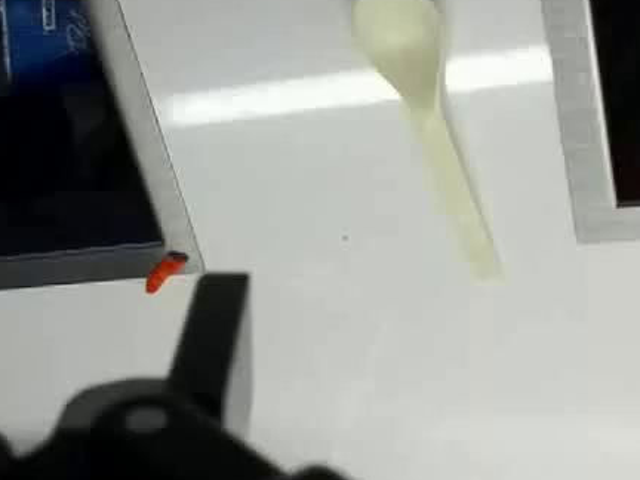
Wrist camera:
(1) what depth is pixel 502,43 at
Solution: I'd estimate 441 mm.
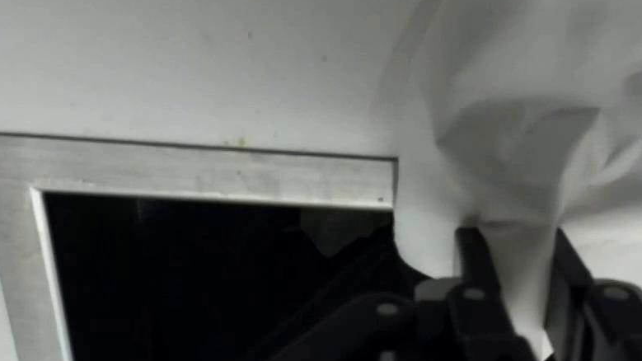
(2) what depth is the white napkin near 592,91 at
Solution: I'd estimate 150 mm.
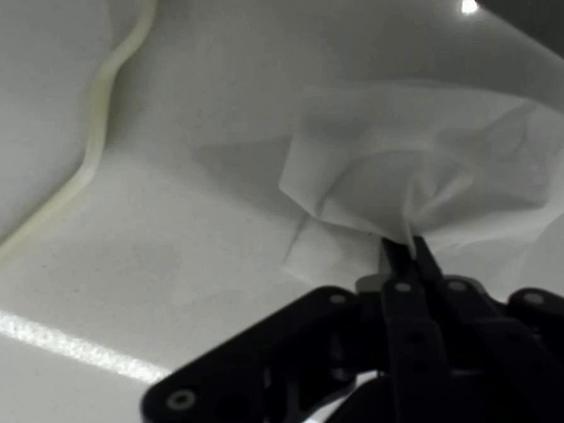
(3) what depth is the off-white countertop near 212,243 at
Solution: I'd estimate 166 mm.
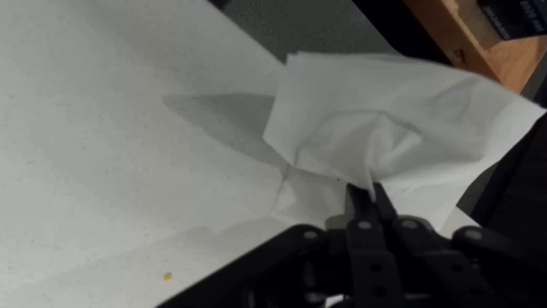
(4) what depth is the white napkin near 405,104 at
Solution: I'd estimate 154 mm.
